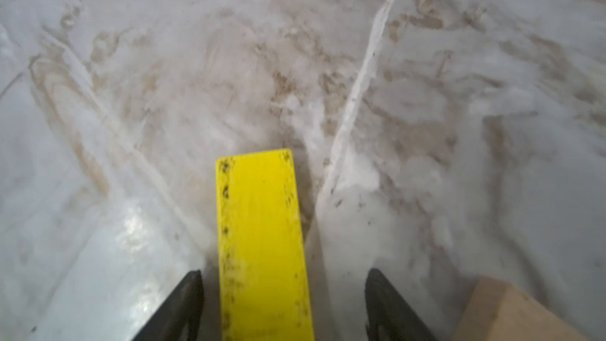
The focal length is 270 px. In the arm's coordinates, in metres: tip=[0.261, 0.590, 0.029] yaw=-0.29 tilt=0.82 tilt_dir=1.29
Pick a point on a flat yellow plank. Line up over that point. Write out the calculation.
Flat yellow plank: at (261, 248)
Going straight down, the gripper lands at: (286, 286)
Error right in the image ≈ -0.009 m
Error up in the image ≈ 0.012 m
Image right, in the arm's axes = (cos(yaw), sin(yaw)) = (cos(-0.29), sin(-0.29)) = (0.958, -0.286)
Image up, in the arm's axes = (-sin(yaw), cos(yaw)) = (0.286, 0.958)
Move = error right * image right + error up * image up = -0.009 * (0.958, -0.286) + 0.012 * (0.286, 0.958) = (-0.005, 0.014) m
Target = tip + move = (0.261, 0.590) + (-0.005, 0.014) = (0.256, 0.604) m
Length of the move = sqrt((-0.005)^2 + 0.014^2) = 0.015 m
Lined up before moving (within 0.02 m)? 0.015 < 0.02, so yes
